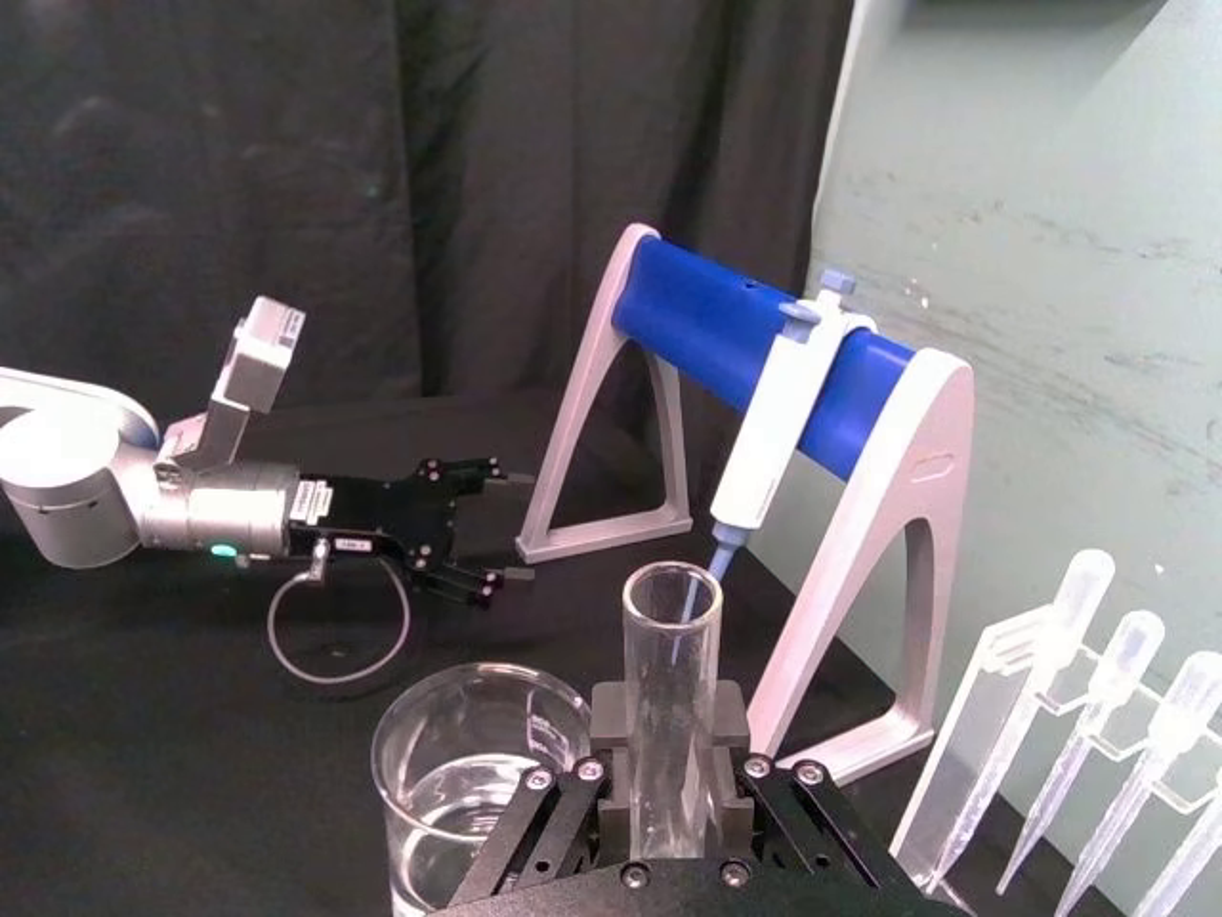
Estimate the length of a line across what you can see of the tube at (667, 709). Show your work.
Actual span ≈ 1.6 cm
Endpoints: (627, 709), (713, 709)
Apparent span = 713 − 627 = 86 px
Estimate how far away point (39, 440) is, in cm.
40.3
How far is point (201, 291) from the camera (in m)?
0.772
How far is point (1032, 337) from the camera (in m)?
0.714
